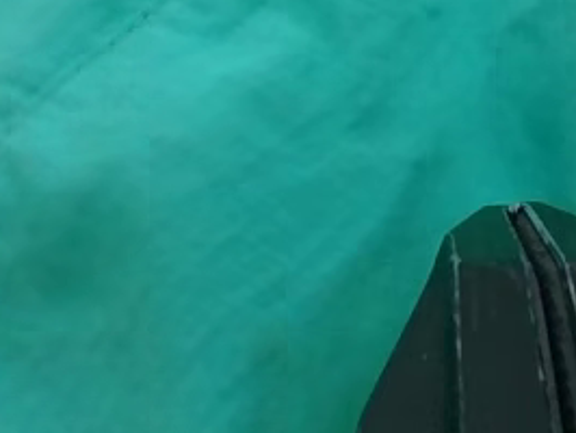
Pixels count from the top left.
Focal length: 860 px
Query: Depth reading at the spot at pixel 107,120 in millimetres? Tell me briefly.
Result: Around 96 mm.
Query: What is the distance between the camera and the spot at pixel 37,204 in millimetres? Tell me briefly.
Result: I'd say 92 mm.
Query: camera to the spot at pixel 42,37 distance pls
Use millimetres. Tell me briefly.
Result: Estimated at 101 mm.
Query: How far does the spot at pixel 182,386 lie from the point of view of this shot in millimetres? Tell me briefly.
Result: It's roughly 89 mm from the lens.
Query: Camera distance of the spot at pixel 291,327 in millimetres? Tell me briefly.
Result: Somewhere near 92 mm.
